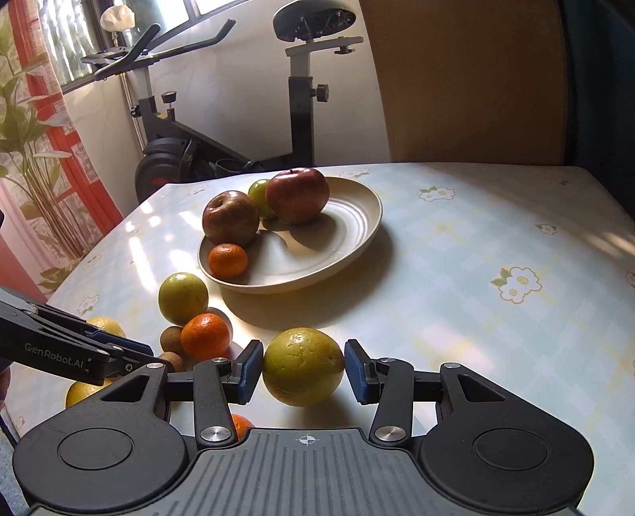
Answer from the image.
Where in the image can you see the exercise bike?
301,122
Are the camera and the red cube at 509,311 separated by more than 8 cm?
I can't answer that: there isn't a red cube in the photo.
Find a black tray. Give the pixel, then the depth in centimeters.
The camera can't see the black tray from here.
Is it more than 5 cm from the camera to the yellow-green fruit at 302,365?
yep
